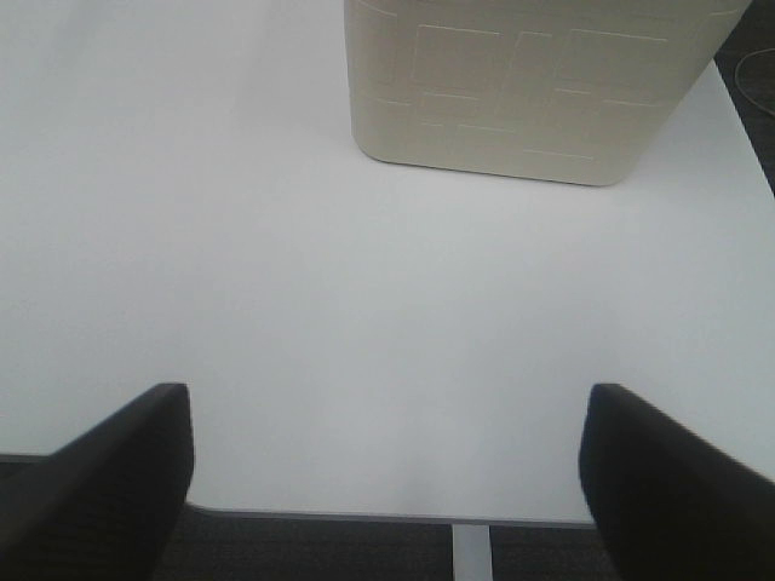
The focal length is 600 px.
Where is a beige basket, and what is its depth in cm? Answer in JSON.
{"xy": [532, 85], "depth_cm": 38.1}
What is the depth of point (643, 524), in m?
0.097
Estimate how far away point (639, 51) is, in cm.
34.8
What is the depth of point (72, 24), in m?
0.572
